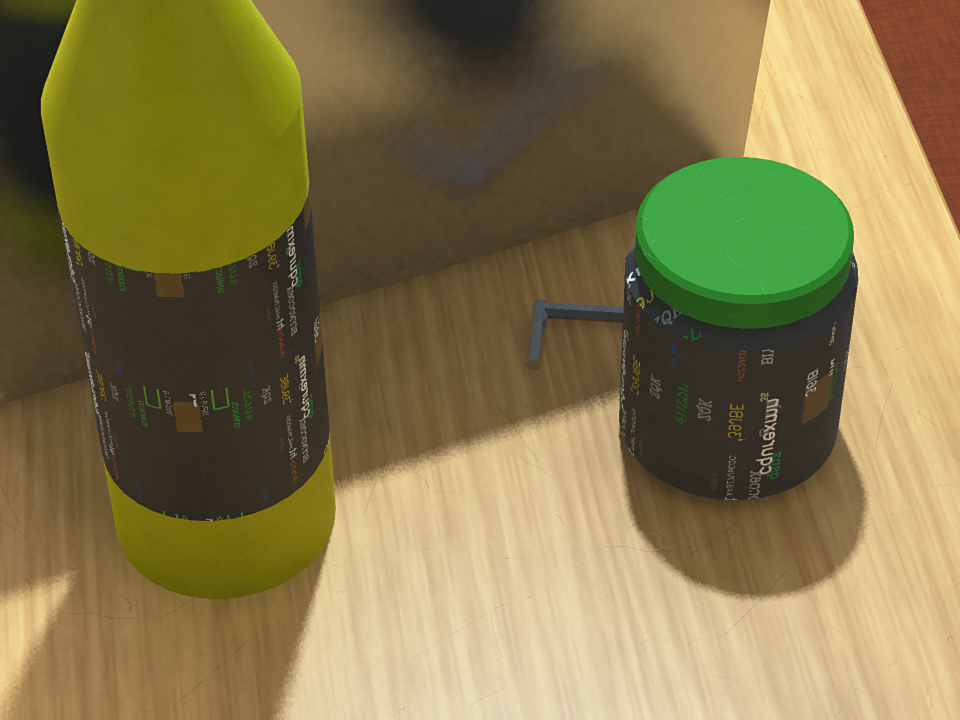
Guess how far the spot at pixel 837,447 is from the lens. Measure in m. Roughly 0.868 m.
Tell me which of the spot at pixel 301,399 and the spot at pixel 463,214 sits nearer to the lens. The spot at pixel 301,399 is nearer.
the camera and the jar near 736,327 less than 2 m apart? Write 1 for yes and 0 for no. 1
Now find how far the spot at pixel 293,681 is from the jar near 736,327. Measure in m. Looks like 0.184 m.
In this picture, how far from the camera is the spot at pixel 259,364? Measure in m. Maybe 0.752 m.
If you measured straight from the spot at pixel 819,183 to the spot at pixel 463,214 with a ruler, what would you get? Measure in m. 0.152 m or so.
